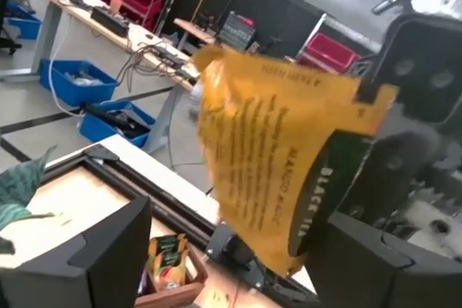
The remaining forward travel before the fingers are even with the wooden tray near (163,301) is 8.6 in.
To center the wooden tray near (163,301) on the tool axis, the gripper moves 2.2 in to the left and 10.4 in down.
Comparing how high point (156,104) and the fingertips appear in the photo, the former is higher.
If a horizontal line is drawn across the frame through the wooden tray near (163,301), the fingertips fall above it.
